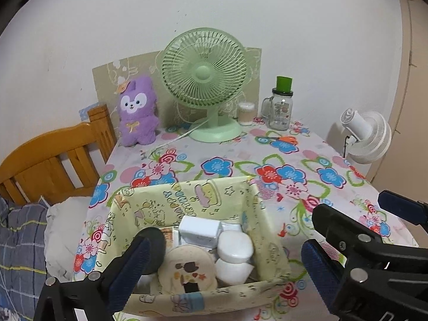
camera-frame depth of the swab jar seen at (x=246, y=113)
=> 594 mm.
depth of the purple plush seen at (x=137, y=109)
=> 467 mm.
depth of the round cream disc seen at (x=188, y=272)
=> 202 mm.
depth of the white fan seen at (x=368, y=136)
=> 637 mm.
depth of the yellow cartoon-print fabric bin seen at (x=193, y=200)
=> 252 mm.
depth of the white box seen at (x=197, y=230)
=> 238 mm.
